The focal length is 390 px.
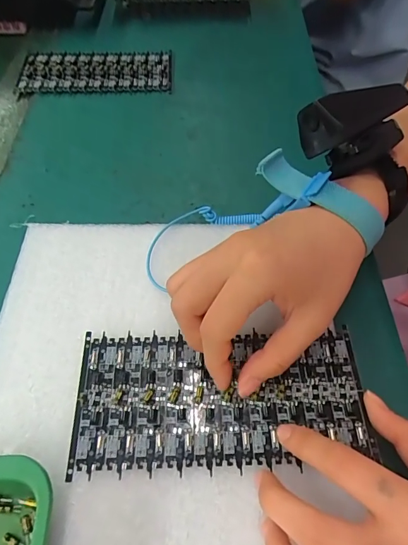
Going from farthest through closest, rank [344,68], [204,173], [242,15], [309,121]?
[344,68] → [242,15] → [204,173] → [309,121]

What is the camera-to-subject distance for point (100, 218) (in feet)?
1.035

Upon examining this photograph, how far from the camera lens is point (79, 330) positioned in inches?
9.80

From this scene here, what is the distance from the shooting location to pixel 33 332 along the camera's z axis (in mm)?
248

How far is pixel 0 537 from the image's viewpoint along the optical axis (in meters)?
0.184

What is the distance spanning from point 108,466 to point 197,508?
50 mm

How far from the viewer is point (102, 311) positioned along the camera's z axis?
0.255 meters

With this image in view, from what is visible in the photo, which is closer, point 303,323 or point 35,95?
point 303,323

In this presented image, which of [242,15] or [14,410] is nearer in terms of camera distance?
[14,410]

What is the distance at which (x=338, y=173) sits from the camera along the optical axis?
0.777 feet

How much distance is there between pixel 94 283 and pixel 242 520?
16.8cm

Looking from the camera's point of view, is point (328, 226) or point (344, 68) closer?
point (328, 226)

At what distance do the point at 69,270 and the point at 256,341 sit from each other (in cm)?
14.0

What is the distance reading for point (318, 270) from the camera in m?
0.200

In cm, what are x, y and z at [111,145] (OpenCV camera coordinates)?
(-8.7, -11.9, 36.2)

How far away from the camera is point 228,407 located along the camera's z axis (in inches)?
8.66

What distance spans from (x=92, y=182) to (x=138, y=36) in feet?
0.884

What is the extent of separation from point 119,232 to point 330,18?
606 mm

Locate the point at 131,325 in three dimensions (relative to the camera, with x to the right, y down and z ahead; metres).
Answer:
(-0.047, 0.034, 0.249)

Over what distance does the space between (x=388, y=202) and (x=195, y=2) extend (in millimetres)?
405

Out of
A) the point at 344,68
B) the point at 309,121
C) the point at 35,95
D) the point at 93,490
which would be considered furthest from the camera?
the point at 344,68

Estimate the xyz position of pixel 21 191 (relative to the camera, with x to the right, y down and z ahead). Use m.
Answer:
(-0.154, -0.068, 0.326)

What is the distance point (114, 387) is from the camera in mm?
225
